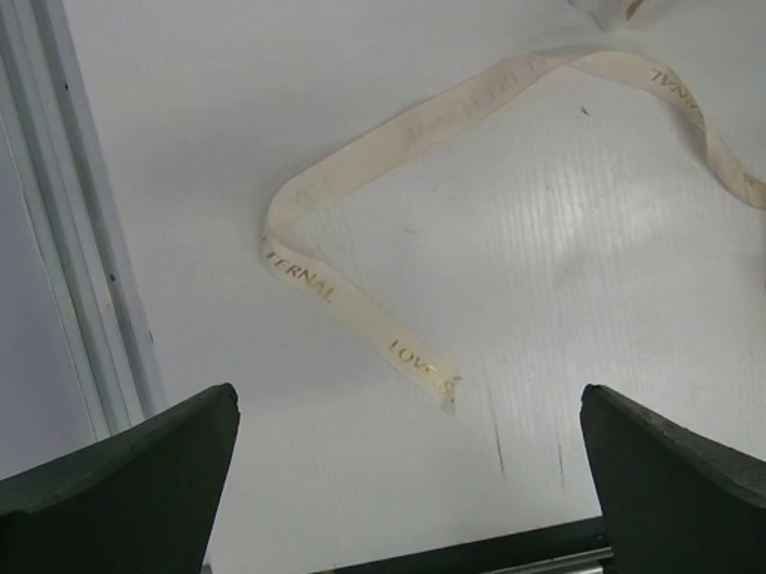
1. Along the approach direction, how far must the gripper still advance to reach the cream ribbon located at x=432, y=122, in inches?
About 9.5 inches, forward only.
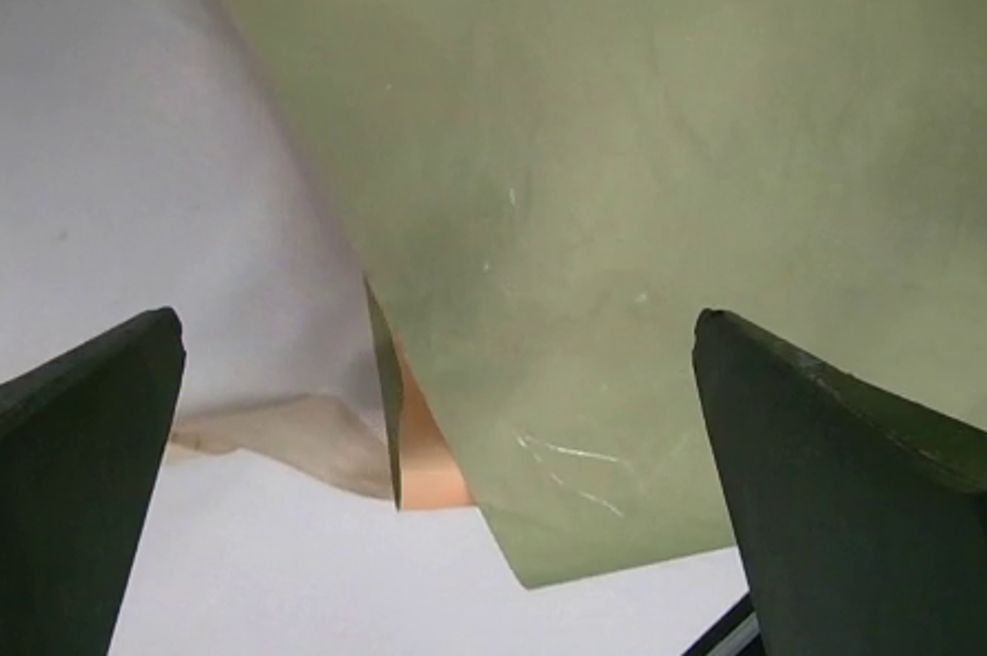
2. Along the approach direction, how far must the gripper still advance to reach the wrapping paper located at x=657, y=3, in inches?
About 4.5 inches, forward only.
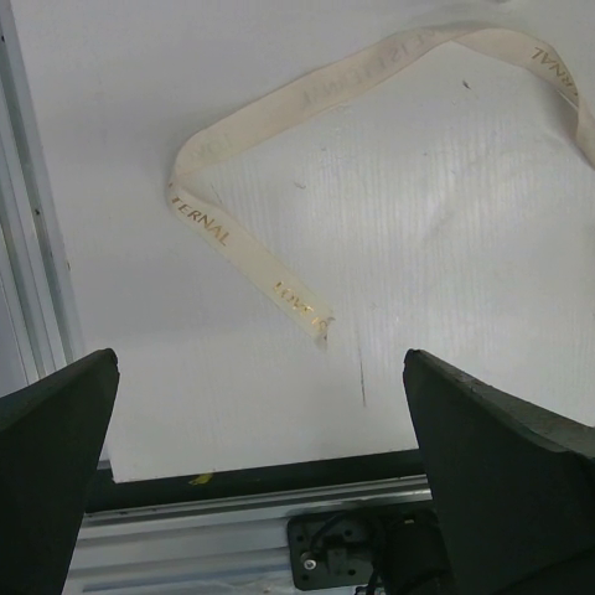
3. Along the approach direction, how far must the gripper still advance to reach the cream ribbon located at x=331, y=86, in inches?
About 9.4 inches, forward only.
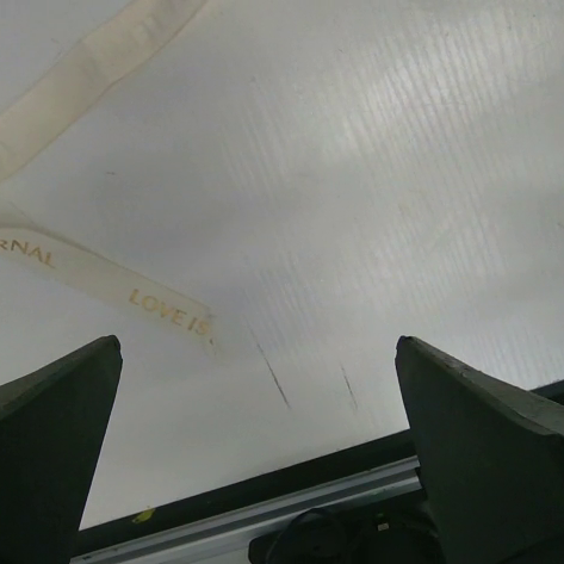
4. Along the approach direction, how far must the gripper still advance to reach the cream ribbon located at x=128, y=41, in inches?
About 6.2 inches, forward only.
